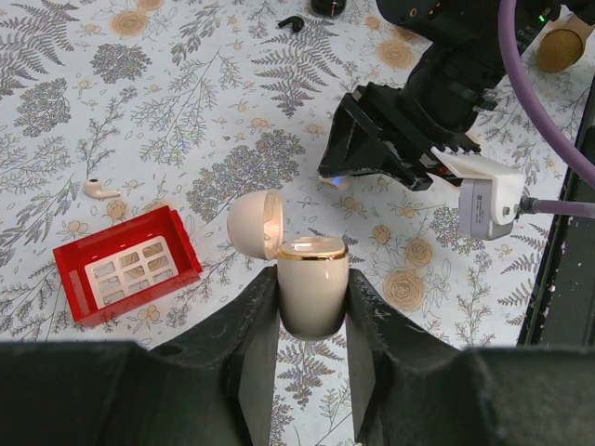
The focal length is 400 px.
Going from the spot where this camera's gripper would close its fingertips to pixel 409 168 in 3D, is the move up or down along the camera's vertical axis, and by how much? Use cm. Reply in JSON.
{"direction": "up", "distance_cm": 6.1}

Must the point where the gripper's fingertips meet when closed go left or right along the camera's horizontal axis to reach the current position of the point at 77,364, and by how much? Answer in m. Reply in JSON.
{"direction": "left", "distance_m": 0.024}

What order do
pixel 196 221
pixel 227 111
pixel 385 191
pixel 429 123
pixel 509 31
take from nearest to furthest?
1. pixel 509 31
2. pixel 429 123
3. pixel 196 221
4. pixel 385 191
5. pixel 227 111

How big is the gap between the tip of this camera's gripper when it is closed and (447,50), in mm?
207

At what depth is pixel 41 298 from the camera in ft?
1.132

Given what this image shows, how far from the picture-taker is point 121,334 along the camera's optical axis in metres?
0.338

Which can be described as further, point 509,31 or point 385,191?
point 385,191

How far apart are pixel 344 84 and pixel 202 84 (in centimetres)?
15.9

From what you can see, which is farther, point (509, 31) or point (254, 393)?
point (509, 31)

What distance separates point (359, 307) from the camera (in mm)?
105

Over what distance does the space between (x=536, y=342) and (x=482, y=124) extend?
0.797 feet

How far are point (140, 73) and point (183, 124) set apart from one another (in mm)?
84

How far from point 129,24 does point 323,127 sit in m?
0.259

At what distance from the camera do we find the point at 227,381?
0.210ft

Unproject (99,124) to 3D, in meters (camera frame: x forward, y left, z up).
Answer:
(0.416, 0.201, 0.101)

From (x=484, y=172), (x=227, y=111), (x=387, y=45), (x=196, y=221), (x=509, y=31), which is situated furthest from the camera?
(x=387, y=45)

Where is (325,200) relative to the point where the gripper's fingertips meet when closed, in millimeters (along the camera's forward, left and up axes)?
(249, -23, 43)

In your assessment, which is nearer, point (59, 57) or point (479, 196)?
point (479, 196)

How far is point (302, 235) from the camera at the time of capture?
38.2 cm

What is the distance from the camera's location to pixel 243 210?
12.7 cm

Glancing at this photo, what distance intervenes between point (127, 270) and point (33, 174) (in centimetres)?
13.9

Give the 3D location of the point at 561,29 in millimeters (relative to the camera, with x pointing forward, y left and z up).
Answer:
(454, -312, 229)

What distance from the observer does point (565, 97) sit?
47.3cm

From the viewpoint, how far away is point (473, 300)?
366mm

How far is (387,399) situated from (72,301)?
316 mm

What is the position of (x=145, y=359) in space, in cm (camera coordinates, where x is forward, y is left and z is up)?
(4.1, 1.5, -1.4)

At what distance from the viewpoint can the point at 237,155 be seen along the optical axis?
0.412 meters
